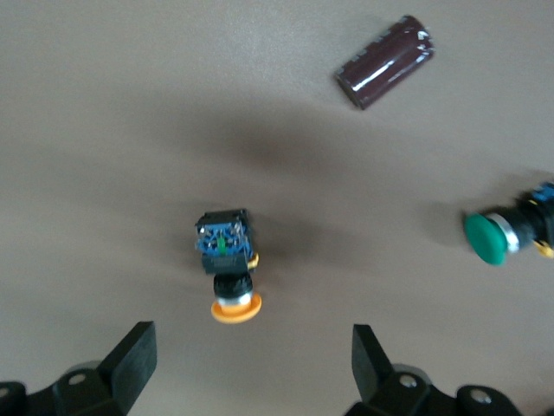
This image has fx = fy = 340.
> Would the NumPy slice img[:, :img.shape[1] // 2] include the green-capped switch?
no
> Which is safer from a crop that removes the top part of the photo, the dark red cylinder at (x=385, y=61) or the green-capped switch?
the green-capped switch
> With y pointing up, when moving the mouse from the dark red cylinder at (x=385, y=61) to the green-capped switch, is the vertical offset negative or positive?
negative
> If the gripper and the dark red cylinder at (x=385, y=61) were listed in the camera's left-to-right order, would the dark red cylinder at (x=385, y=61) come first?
no
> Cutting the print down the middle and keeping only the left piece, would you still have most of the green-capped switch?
no
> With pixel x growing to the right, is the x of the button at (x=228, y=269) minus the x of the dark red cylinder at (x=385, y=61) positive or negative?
negative
